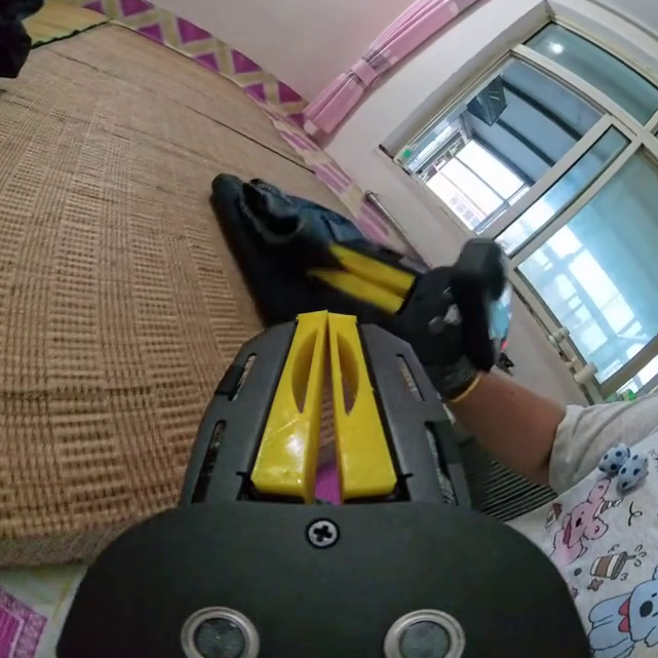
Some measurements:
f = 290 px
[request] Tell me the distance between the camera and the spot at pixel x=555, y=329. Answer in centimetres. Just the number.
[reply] 104.5
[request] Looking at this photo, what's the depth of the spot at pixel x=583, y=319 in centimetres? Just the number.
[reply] 102.4
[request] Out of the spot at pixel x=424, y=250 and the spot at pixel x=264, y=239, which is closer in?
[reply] spot at pixel x=264, y=239
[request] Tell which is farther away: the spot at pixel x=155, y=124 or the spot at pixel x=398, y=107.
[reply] spot at pixel x=398, y=107
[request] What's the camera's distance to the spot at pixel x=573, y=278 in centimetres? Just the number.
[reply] 104.4
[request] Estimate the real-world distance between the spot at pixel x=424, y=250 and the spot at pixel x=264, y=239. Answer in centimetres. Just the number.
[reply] 121.6
